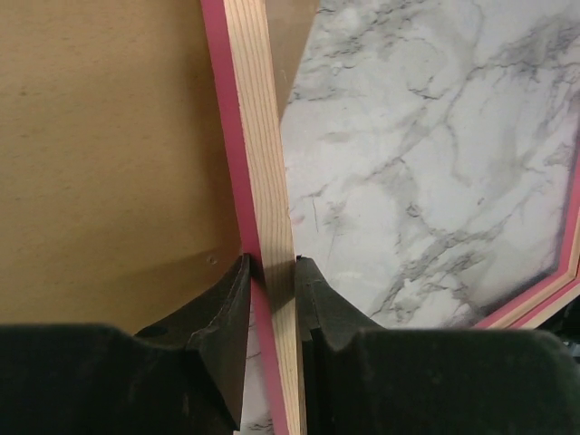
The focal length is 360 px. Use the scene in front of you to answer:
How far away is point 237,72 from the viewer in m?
0.121

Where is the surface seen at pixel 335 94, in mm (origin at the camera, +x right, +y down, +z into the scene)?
(21, -63, 174)

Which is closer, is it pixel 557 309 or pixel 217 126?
pixel 217 126

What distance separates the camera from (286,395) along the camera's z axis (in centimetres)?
17.5

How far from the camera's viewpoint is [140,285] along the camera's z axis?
0.492ft

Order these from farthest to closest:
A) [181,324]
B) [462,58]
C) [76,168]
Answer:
[462,58] → [76,168] → [181,324]

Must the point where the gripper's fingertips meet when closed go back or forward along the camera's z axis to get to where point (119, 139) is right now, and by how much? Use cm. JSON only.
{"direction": "back", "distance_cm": 1.9}

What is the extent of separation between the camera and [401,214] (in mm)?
220

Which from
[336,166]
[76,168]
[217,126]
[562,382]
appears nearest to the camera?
[562,382]

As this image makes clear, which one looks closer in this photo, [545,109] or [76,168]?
[76,168]

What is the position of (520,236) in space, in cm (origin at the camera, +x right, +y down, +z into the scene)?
(19.5, 1.3, 30.0)

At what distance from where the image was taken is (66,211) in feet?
0.422

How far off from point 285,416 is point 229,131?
0.145 m

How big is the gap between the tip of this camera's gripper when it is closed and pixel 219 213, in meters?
0.036

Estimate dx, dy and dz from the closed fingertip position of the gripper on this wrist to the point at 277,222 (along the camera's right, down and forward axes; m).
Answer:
(0.001, -0.018, -0.013)

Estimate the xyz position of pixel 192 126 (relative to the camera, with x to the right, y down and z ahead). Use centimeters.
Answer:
(-4.0, -3.8, 14.2)

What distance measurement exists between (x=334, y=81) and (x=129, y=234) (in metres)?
0.117

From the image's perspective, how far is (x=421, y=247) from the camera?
0.240 meters

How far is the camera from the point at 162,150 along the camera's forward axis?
0.139 meters

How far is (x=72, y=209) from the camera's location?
0.425ft

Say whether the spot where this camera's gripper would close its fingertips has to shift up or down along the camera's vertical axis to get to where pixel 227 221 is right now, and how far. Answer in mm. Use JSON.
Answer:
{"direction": "up", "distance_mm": 19}

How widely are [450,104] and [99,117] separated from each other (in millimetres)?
192

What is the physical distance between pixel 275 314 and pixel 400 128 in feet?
0.411

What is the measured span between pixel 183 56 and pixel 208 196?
2.18 inches

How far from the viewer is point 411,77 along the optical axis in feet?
0.639

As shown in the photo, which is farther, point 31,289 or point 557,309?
point 557,309

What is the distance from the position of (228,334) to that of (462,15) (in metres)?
0.215
